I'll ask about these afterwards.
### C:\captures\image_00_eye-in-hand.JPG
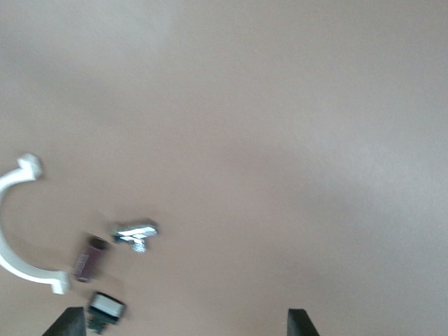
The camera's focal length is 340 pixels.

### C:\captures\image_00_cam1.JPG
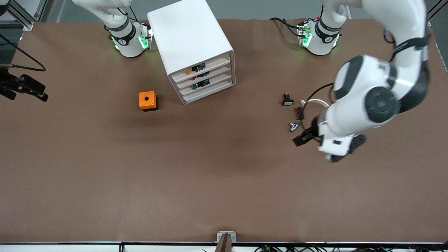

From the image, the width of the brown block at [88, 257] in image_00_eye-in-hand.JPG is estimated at 3.0 cm.
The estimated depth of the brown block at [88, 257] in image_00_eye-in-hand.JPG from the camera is 46.7 cm.
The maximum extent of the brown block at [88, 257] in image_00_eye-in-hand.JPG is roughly 6.5 cm.
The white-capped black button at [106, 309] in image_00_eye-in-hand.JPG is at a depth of 49.3 cm.
